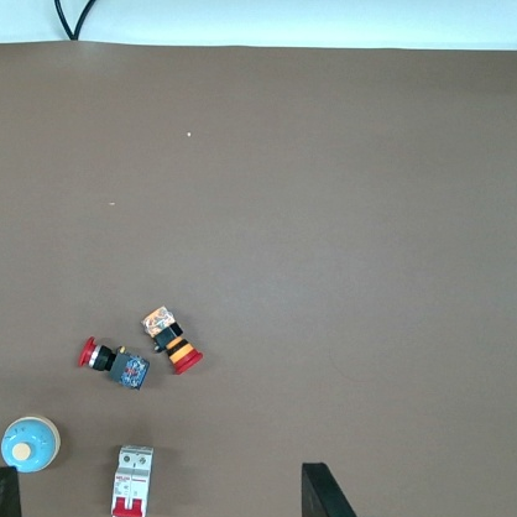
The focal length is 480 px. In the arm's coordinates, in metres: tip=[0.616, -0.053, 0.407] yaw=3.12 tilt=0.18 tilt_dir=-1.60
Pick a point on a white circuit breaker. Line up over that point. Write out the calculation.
White circuit breaker: pixel (132, 476)
Spot straight below the gripper: (179, 373)
Offset right in the picture ≈ -0.050 m
Offset up in the picture ≈ -0.105 m
Picture right, in the arm's axes = (cos(yaw), sin(yaw)) = (cos(3.12), sin(3.12)) = (-1.000, 0.022)
Picture up, in the arm's axes = (-sin(yaw), cos(yaw)) = (-0.022, -1.000)
Move = offset right * picture right + offset up * picture up = -0.050 * (-1.000, 0.022) + (-0.105) * (-0.022, -1.000) = (0.052, 0.104) m
Target = tip + move = (0.616, -0.053) + (0.052, 0.104) = (0.668, 0.051) m
Distance to move = sqrt(0.052^2 + 0.104^2) = 0.116 m
Lined up to begin with (within 0.02 m)? 0.116 >= 0.02, so no
